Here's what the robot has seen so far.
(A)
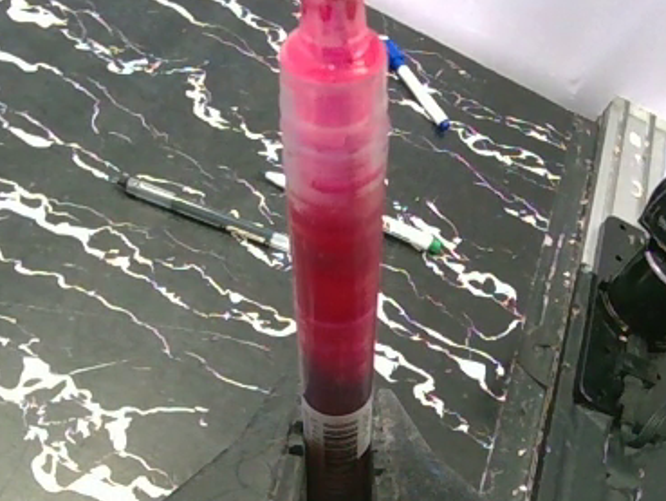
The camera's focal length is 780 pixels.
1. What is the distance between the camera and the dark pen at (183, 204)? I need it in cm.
49.7 cm
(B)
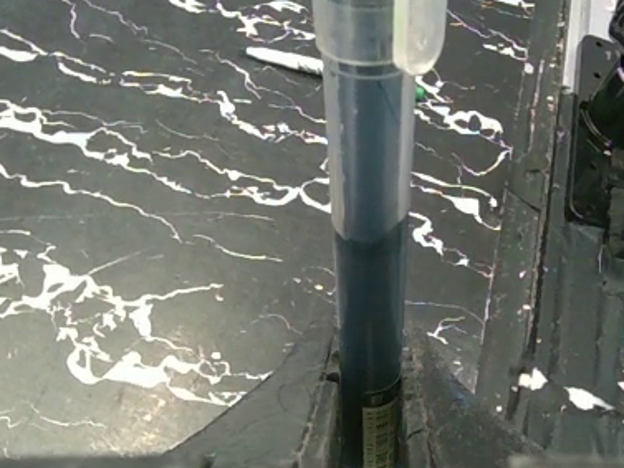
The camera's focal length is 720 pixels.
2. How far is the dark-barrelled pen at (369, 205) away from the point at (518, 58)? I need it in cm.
52.6 cm
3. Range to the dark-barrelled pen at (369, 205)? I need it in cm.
8.8 cm
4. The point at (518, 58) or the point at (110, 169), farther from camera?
the point at (518, 58)
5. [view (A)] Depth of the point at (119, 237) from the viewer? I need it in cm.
46.9 cm
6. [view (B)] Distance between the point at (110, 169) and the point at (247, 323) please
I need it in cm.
13.1 cm
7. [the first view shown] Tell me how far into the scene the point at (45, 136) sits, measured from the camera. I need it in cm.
50.4 cm
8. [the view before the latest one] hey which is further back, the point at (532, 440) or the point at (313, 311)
the point at (532, 440)
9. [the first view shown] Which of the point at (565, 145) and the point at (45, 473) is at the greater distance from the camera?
the point at (565, 145)
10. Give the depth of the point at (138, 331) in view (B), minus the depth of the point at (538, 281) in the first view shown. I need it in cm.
-17.3 cm
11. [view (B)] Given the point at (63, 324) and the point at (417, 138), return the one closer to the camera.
the point at (63, 324)
